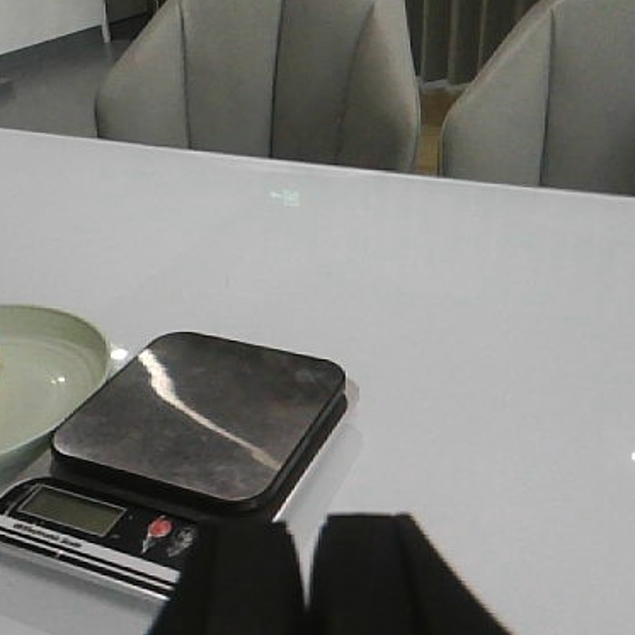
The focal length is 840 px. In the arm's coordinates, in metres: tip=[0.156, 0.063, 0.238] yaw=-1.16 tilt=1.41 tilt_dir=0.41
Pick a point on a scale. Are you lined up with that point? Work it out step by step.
Scale: pixel (198, 438)
Where the gripper would land if lowered straight down: (307, 581)
Error right in the image ≈ -0.062 m
Error up in the image ≈ 0.292 m
Image right, in the arm's axes = (cos(yaw), sin(yaw)) = (cos(-1.16), sin(-1.16)) = (0.399, -0.917)
Image up, in the arm's axes = (-sin(yaw), cos(yaw)) = (0.917, 0.399)
Move = error right × image right + error up × image up = -0.062 × (0.399, -0.917) + 0.292 × (0.917, 0.399) = (0.243, 0.173) m
Goal = tip + move = (0.156, 0.063) + (0.243, 0.173) = (0.399, 0.236) m
Length of the move = √(0.243² + 0.173²) = 0.298 m
Lined up (within 0.02 m)? 0.298 ≥ 0.02, so no
